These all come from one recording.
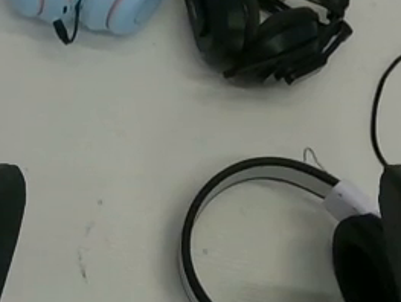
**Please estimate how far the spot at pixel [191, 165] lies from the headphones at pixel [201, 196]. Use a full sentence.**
The distance separating the spot at pixel [191, 165] and the headphones at pixel [201, 196] is roughly 3.3 cm.

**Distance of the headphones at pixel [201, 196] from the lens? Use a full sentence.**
From the viewpoint of this photo, the headphones at pixel [201, 196] is 48.6 cm away.

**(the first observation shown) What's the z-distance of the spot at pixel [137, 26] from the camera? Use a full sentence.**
The z-distance from the camera to the spot at pixel [137, 26] is 49.8 cm.

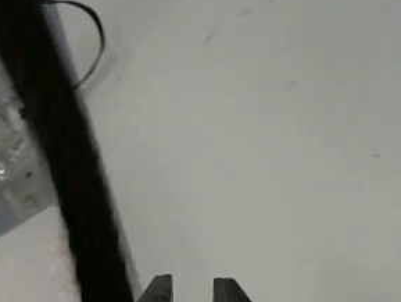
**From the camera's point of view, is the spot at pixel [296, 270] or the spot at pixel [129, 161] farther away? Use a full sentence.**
Ranking the spot at pixel [129, 161] and the spot at pixel [296, 270] by depth, the farther comes out as the spot at pixel [129, 161].

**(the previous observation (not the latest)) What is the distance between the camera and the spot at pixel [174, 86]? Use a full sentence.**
The camera is separated from the spot at pixel [174, 86] by 52.5 cm.

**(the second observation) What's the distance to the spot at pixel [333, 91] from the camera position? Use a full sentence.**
Measured from the camera, the spot at pixel [333, 91] is 35.9 cm away.

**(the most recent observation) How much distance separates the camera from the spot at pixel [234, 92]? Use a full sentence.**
The spot at pixel [234, 92] appears at a camera distance of 39.8 cm.

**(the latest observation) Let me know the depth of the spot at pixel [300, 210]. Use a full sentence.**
The spot at pixel [300, 210] has a depth from the camera of 31.8 cm.

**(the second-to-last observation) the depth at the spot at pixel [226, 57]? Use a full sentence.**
The spot at pixel [226, 57] is at a depth of 49.4 cm.

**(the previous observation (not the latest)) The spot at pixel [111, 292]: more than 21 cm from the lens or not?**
Yep.

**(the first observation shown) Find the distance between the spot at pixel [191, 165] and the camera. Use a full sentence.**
From the lens, the spot at pixel [191, 165] is about 50.6 cm away.

